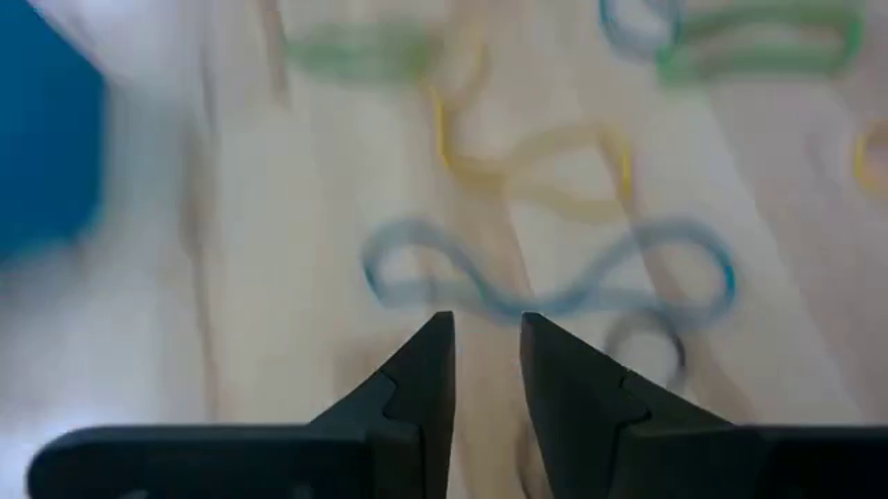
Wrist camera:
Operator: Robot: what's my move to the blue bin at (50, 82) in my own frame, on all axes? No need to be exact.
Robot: left by 206 millimeters, up by 60 millimeters and forward by 136 millimeters
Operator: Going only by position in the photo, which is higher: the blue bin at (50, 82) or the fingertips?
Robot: the blue bin at (50, 82)
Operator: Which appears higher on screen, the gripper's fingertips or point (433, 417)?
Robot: the gripper's fingertips
